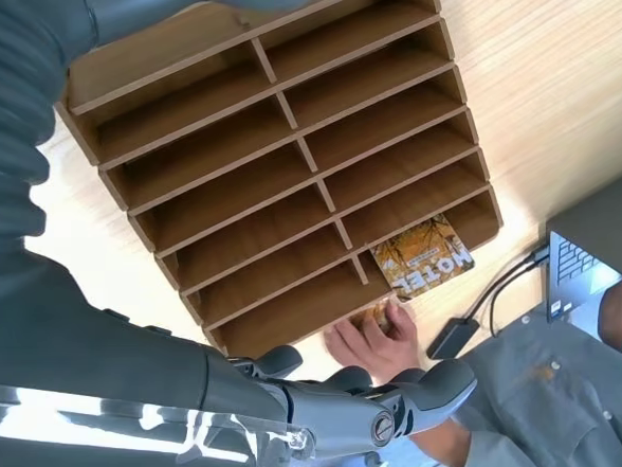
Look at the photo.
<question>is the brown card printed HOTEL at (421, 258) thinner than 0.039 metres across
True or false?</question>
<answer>false</answer>
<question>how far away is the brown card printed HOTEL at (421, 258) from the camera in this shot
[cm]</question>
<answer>29.6 centimetres</answer>
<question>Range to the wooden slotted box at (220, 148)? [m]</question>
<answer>0.262 metres</answer>
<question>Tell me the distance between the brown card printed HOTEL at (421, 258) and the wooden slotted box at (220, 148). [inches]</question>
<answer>5.5 inches</answer>
